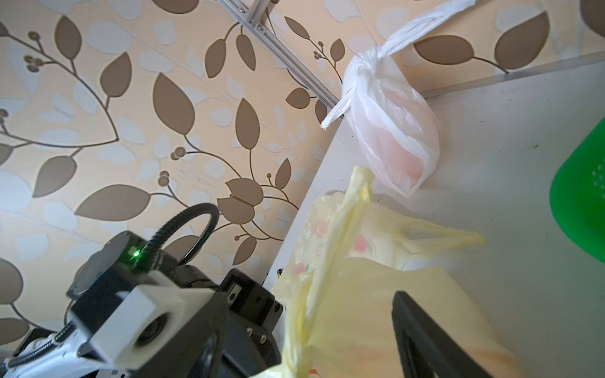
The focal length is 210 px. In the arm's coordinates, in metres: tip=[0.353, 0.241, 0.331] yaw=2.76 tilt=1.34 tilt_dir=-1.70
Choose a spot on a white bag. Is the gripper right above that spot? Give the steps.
White bag: pixel (391, 118)
Where the gripper would land: (508, 368)
Gap right in the image ≈ 0.033 m (measured in the arm's xy plane; from this camera angle, the point appears left of the landing spot)
Gap up in the image ≈ 0.305 m
Image right, in the arm's axes = (cos(yaw), sin(yaw)) = (cos(2.76), sin(2.76)) = (-0.928, 0.372)
Image up, in the arm's axes = (-sin(yaw), cos(yaw)) = (-0.372, -0.928)
Move = gap right × image right + gap up × image up = 0.033 × (-0.928, 0.372) + 0.305 × (-0.372, -0.928) = (-0.144, -0.271) m
Target = tip + move = (0.353, 0.241) + (-0.144, -0.271) = (0.209, -0.030) m
Length of the move = √((-0.144)² + (-0.271)²) = 0.307 m
Lined up (within 0.02 m)? 0.307 ≥ 0.02, so no
